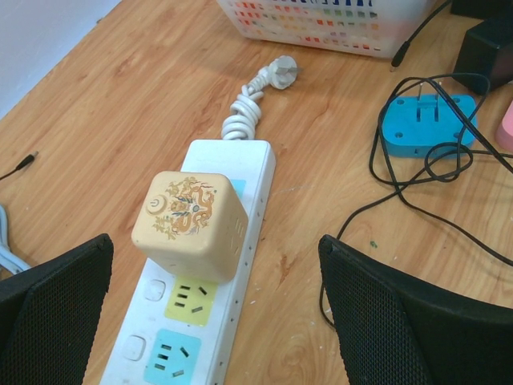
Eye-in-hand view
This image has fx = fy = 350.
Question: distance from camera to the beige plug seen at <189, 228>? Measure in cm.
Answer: 20.5 centimetres

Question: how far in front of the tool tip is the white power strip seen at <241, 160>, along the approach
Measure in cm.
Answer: 13.2 centimetres

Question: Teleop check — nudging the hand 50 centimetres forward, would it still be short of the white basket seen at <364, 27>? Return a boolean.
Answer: False

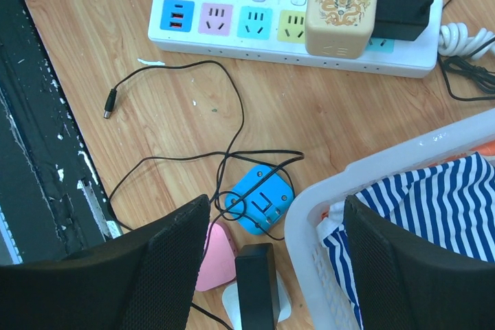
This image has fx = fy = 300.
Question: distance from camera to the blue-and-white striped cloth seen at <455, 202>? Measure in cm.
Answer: 25.6 centimetres

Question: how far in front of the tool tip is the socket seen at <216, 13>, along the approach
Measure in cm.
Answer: 23.7 centimetres

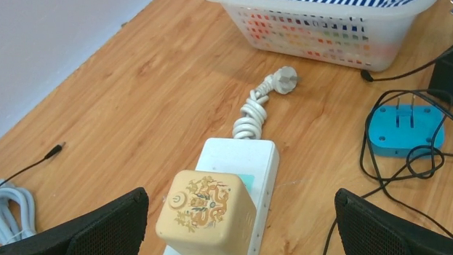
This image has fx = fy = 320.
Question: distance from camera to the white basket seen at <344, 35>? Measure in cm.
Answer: 32.6 centimetres

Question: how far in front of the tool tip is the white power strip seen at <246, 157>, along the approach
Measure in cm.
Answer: 11.5 centimetres

